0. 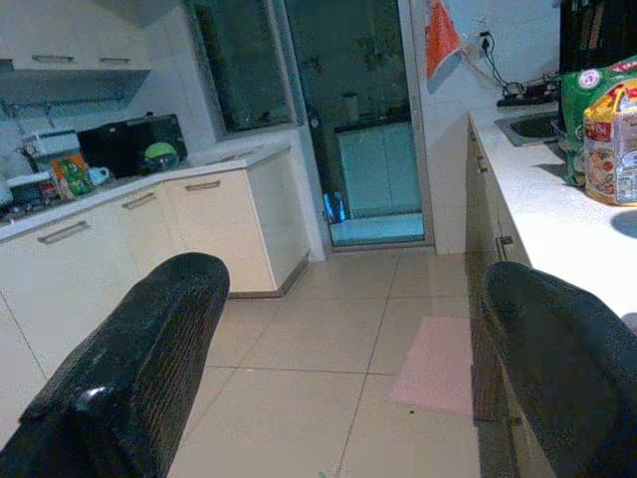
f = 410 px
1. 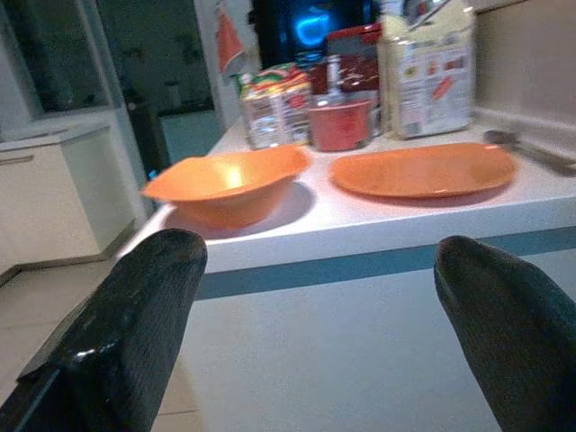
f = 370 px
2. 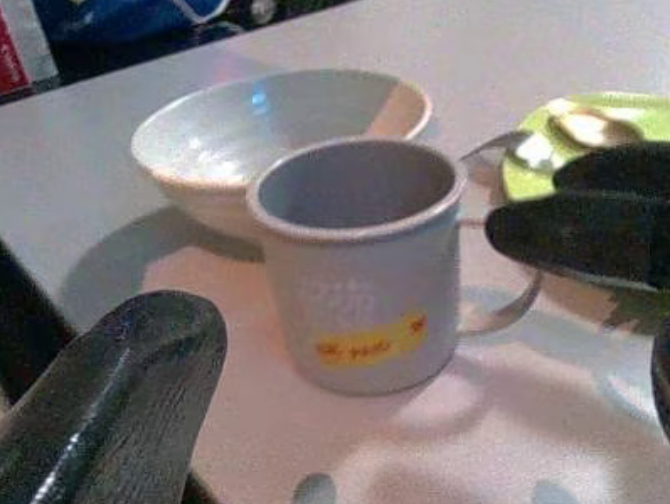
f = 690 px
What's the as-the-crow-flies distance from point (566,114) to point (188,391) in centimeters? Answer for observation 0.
64.0 cm

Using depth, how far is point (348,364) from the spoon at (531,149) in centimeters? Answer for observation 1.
36.6 cm

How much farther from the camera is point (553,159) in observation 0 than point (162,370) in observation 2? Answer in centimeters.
64.2 cm

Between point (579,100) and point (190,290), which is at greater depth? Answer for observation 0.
point (579,100)

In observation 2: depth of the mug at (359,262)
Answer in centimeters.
23.3 cm

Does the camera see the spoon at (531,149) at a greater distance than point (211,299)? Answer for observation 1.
yep

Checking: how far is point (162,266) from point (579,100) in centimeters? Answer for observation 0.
61.5 cm

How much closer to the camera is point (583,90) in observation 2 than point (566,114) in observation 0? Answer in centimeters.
7.5 cm

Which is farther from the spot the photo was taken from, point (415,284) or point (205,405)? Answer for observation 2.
point (415,284)

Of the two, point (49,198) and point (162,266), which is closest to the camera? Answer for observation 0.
point (162,266)

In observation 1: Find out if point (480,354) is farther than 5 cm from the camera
yep

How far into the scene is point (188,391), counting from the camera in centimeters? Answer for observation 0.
7.8 cm

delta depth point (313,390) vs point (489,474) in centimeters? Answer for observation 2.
4.3 cm

